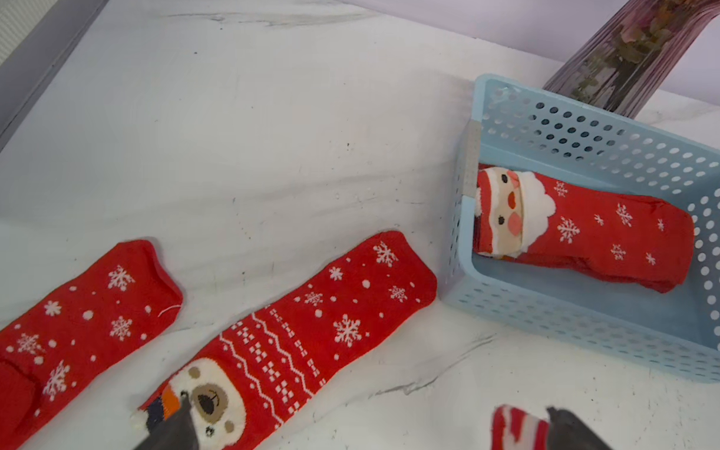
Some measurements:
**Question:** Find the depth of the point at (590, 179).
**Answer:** around 17.6 inches

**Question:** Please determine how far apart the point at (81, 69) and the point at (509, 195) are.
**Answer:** around 17.5 inches

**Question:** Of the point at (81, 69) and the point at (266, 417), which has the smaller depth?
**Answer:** the point at (266, 417)

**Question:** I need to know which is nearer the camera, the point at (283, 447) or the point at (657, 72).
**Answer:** the point at (283, 447)

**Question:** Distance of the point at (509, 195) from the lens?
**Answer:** around 14.4 inches

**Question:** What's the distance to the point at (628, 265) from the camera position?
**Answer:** around 14.9 inches

